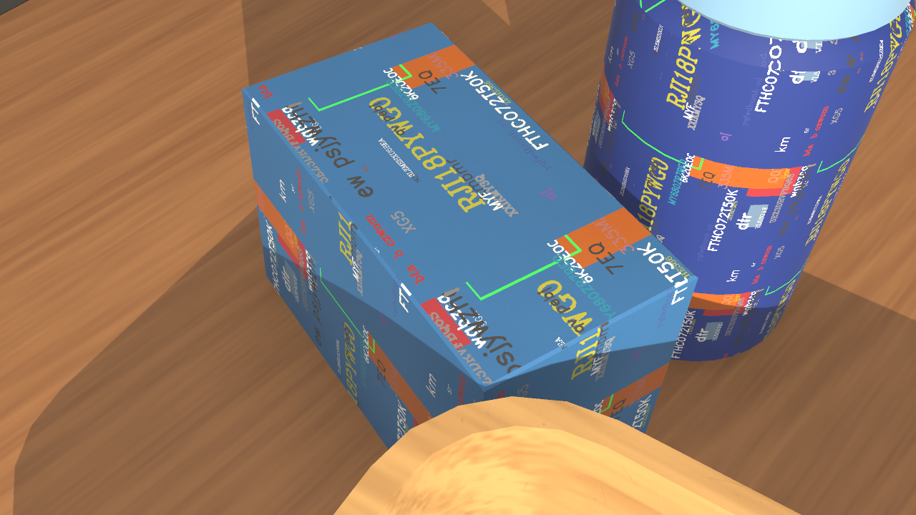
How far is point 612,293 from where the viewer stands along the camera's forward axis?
252 mm

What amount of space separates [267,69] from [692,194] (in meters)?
0.215

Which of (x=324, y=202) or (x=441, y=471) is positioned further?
(x=324, y=202)

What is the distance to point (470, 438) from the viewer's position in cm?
22.2

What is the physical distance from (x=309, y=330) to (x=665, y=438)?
11.7 centimetres

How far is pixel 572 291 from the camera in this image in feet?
0.826

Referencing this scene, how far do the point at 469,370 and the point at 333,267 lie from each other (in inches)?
2.72

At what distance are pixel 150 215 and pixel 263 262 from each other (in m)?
0.048

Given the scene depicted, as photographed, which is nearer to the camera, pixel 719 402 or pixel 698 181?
pixel 698 181

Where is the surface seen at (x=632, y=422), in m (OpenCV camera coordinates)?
(0.050, 0.047, 0.299)

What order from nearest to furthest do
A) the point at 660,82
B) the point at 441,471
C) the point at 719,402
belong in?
the point at 441,471 → the point at 660,82 → the point at 719,402

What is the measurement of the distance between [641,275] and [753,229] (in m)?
0.052

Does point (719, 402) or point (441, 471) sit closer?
point (441, 471)

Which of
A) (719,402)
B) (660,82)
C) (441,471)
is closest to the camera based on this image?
(441,471)

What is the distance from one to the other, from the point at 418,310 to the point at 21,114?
0.776 ft

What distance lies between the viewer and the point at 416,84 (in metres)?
0.301

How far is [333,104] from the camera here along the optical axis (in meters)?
0.293

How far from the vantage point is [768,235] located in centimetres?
29.3

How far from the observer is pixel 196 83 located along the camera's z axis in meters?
0.425

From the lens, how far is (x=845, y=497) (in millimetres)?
313

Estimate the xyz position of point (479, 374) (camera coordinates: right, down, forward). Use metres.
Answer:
(0.005, 0.026, 0.234)

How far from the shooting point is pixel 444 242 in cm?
26.0

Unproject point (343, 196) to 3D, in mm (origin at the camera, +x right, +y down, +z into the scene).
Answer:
(-29, -16, 269)
